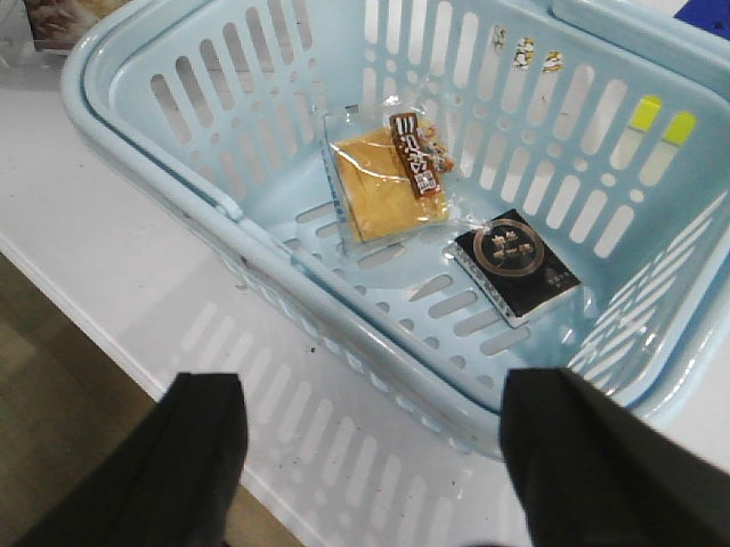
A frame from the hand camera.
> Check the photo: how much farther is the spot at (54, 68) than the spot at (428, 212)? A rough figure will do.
0.17 m
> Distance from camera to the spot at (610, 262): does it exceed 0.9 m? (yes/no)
no
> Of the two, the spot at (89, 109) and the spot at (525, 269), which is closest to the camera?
the spot at (89, 109)
